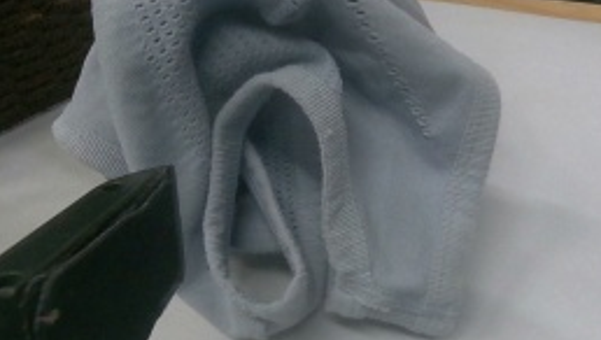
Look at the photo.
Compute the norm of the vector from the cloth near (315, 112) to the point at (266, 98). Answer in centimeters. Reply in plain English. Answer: Approximately 2.2 cm.
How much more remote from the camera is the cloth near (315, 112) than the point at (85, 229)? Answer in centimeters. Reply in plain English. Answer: Looks like 8.3 cm.
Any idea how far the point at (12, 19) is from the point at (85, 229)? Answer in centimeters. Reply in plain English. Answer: They're about 36.6 cm apart.
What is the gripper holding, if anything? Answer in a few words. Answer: Nothing that can be seen
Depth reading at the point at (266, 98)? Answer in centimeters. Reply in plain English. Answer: About 17.1 cm.
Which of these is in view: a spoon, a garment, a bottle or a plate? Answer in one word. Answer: Garment
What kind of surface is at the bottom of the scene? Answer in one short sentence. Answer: It is a plain white surface.
